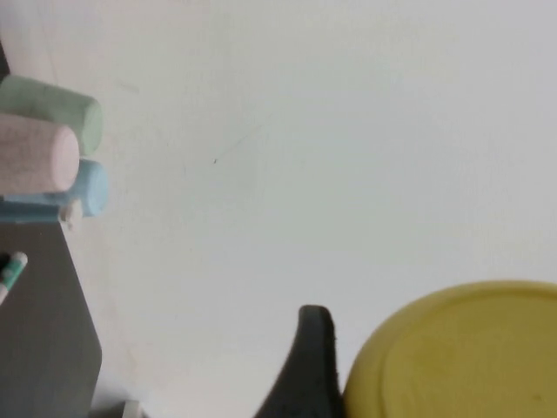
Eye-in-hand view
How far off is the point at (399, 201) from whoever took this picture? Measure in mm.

770 mm

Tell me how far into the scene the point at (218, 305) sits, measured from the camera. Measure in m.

0.929 m

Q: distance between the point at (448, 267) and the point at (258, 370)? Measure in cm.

41.7 cm

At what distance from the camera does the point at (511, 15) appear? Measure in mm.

628 mm

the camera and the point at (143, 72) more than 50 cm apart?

yep

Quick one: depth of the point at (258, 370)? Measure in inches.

40.0 in

